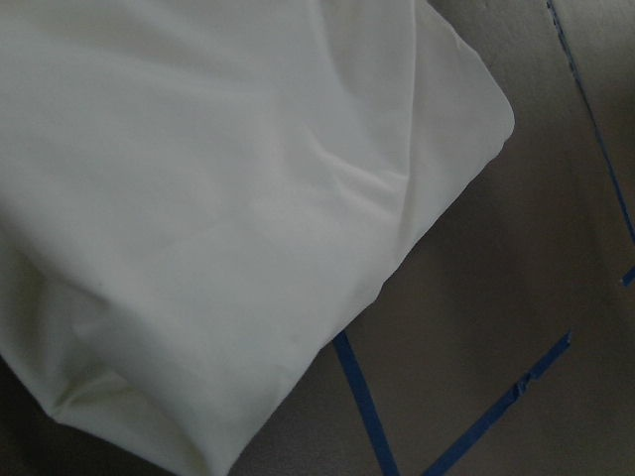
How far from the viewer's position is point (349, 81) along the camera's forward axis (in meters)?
0.27

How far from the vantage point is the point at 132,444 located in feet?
0.59

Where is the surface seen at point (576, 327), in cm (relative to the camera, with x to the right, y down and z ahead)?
(21.7, 7.3, 38.6)

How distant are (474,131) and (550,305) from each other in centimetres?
15.3

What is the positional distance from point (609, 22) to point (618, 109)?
128 mm

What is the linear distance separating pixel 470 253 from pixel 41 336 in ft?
0.86

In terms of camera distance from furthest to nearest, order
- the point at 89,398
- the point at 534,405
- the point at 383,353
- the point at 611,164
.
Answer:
the point at 611,164, the point at 534,405, the point at 383,353, the point at 89,398

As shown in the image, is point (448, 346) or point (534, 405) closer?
point (448, 346)

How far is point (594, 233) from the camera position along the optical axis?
1.433 feet

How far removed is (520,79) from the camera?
1.356 feet

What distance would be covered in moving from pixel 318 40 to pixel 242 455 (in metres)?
0.22

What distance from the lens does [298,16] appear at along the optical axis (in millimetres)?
257

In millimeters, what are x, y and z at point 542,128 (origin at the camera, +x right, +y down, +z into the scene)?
(204, -102, 419)

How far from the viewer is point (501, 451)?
30.4 centimetres

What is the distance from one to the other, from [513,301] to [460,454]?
0.12m

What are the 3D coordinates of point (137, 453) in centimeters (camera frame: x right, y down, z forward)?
(-7.0, 8.3, 17.9)

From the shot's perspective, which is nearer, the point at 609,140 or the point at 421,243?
the point at 421,243

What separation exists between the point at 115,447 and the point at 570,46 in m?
0.55

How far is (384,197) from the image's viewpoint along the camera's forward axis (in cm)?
27.1

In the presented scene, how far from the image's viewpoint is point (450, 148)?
0.32 m

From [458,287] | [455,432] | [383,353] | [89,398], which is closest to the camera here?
[89,398]

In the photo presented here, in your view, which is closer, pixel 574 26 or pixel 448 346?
pixel 448 346

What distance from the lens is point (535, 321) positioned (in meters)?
0.35
